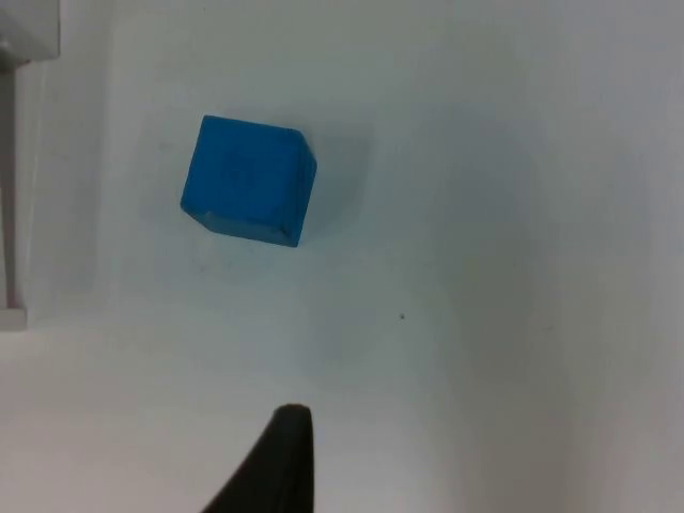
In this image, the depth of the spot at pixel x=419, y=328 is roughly 33.9 centimeters.
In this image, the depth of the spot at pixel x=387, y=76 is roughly 36.7 centimeters.
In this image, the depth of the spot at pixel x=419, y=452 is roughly 32.8 centimeters.
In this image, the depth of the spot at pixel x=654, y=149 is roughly 34.1 centimeters.
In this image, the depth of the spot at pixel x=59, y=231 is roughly 37.5 centimeters.
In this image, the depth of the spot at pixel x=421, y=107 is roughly 36.1 centimeters.
